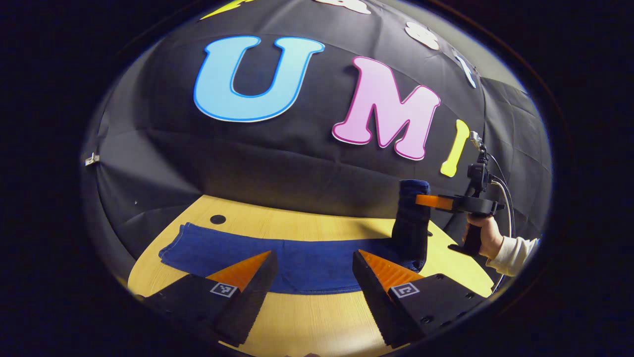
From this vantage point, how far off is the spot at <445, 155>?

The spot at <445, 155> sits about 50.8 cm away.

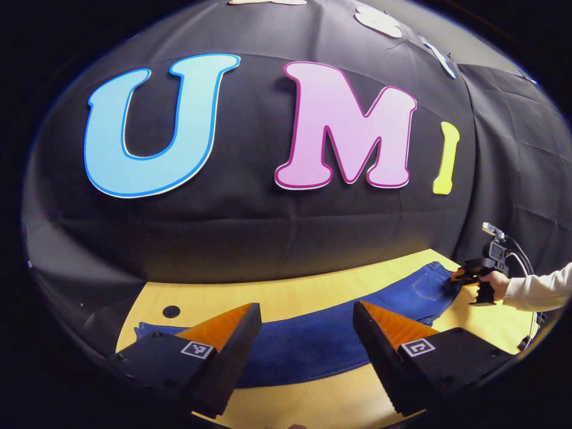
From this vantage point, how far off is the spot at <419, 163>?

The spot at <419, 163> sits about 43.4 cm away.

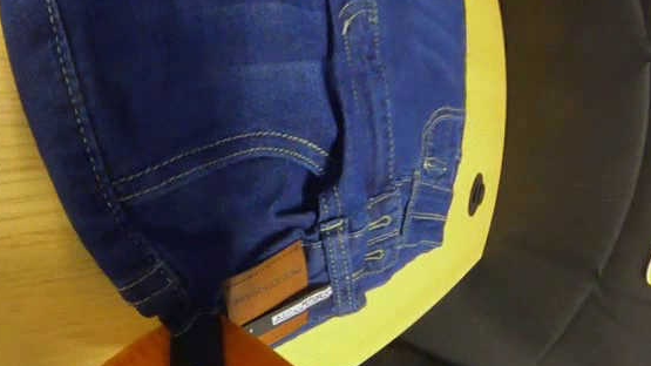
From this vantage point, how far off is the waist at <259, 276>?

The waist at <259, 276> sits about 14.9 cm away.

